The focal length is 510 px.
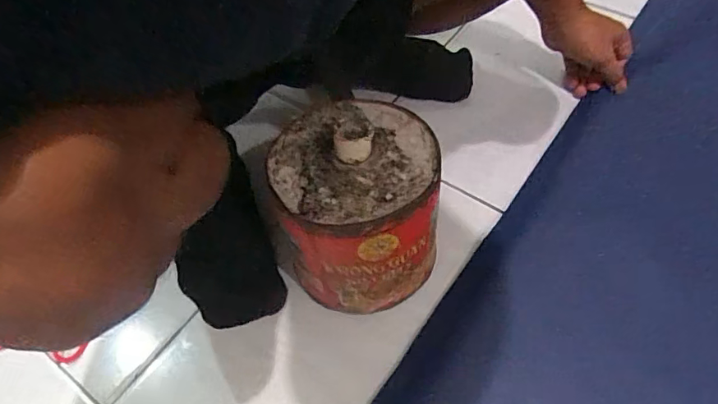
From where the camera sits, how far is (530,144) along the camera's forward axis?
0.621 m

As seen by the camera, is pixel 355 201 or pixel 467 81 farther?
pixel 467 81

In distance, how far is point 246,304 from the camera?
20.84 inches

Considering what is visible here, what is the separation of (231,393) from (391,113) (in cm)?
30.2

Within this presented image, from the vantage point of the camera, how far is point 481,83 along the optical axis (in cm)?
67.5

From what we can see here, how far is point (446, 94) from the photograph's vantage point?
67.6 centimetres

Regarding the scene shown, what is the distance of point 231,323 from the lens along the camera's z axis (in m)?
0.520

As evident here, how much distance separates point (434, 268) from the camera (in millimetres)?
527

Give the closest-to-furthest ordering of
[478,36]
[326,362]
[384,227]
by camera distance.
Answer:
[384,227] < [326,362] < [478,36]

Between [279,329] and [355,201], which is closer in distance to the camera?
[355,201]

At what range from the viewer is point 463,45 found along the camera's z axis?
0.704 metres

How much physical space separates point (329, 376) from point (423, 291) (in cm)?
12.3

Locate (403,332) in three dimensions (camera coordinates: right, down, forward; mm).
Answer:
(44, 127, 500)

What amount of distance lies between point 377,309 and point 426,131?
7.06 inches

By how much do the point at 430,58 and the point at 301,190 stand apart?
0.357 m

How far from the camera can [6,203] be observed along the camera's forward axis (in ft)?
0.578

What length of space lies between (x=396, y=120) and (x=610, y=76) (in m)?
0.325

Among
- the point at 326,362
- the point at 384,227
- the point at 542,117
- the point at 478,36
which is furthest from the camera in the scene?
the point at 478,36

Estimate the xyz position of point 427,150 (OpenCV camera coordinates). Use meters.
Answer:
(0.059, -0.044, 0.442)

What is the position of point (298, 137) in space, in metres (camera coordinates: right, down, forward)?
(-0.053, -0.057, 0.453)

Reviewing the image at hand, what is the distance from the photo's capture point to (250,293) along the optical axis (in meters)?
0.535

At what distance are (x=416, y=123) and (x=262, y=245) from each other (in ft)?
0.706

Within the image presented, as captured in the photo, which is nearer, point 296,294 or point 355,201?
point 355,201
